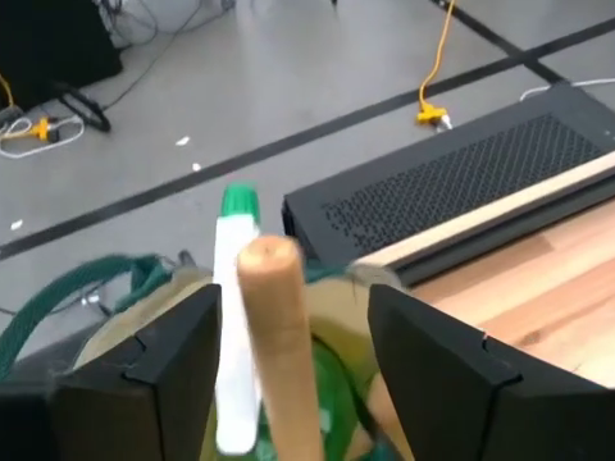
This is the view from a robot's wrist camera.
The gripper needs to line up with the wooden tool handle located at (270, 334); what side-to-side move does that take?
0.7 cm left
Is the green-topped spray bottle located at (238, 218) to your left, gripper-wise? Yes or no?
yes
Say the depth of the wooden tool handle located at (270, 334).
approximately 10.8 cm
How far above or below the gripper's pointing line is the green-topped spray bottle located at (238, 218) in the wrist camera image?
0.6 cm up
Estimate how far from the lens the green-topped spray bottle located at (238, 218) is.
approximately 16.0 cm
